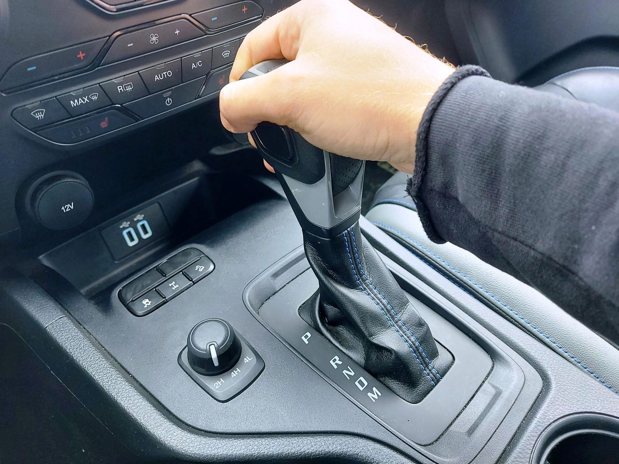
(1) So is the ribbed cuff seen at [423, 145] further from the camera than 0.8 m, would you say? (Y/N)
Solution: N.
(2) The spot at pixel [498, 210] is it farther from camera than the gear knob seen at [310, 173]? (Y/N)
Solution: N.
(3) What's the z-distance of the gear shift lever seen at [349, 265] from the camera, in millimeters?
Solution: Around 498 mm.
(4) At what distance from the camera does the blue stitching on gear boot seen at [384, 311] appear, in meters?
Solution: Around 0.508 m.
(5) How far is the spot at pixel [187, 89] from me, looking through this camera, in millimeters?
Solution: Around 551 mm.
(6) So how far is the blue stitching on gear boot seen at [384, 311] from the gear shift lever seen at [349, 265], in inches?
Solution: Around 1.6 in.
